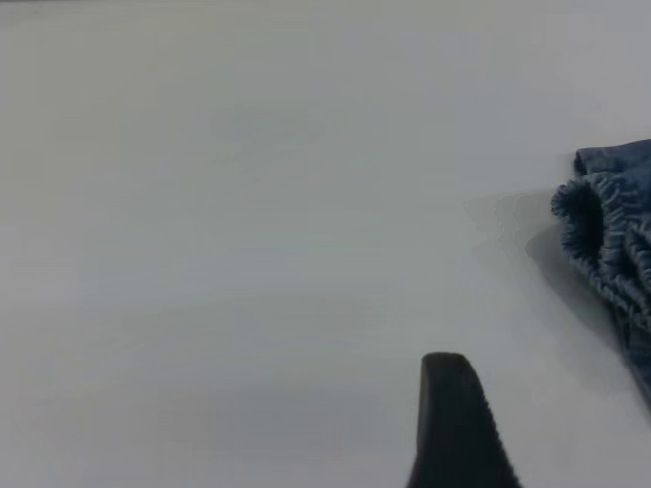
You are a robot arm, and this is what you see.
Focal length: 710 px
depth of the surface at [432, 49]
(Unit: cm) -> I'd estimate 67.6 cm.
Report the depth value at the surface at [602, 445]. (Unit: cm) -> It's 45.8 cm away.
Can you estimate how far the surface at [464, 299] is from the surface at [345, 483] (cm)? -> Straight line: 15.9 cm.
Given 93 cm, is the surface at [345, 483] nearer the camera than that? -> yes
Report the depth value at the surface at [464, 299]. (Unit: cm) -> It's roughly 51.7 cm from the lens.
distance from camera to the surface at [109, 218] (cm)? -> The camera is 55.1 cm from the surface at [109, 218].
